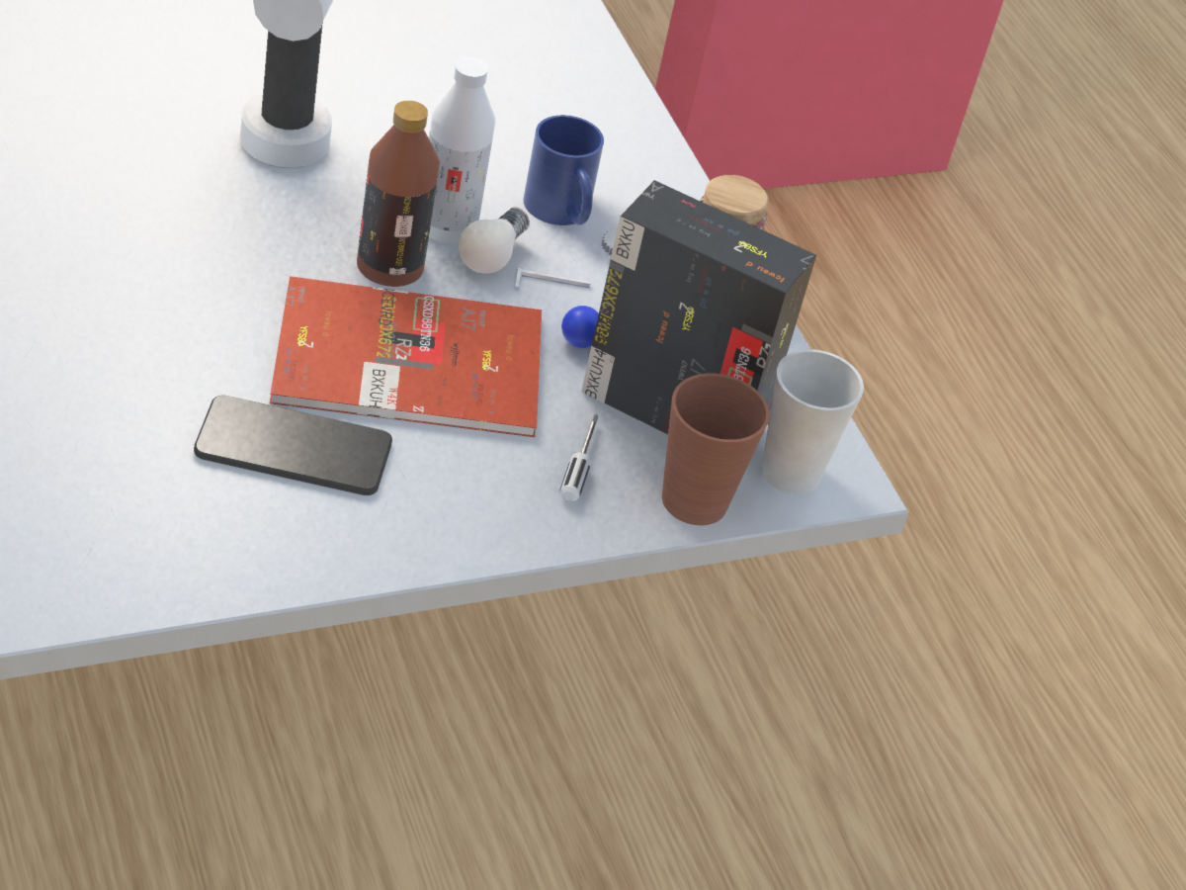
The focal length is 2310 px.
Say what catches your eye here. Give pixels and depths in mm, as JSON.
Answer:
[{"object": "bottle", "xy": [461, 149], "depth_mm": 2108}, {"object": "bulb", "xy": [492, 240], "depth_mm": 2127}]

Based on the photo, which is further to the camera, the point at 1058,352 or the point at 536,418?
the point at 1058,352

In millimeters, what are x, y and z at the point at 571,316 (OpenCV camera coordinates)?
(-19, -116, 2086)

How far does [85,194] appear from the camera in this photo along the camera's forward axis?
214.9cm

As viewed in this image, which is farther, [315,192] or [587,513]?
[315,192]

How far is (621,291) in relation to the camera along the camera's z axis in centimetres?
197.4

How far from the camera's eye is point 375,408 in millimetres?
1996

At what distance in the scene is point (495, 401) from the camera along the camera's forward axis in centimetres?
202.2

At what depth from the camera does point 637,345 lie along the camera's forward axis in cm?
200.1

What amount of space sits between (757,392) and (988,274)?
164.5cm

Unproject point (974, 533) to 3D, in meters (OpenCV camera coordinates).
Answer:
(0.511, 0.118, 3.089)

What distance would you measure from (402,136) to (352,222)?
0.17 metres

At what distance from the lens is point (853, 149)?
356.3cm

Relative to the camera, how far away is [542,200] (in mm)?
2217

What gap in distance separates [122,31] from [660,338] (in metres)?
0.72

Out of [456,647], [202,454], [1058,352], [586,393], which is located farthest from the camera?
[1058,352]

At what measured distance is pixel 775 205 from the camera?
11.599ft

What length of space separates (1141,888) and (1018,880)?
15.0 cm
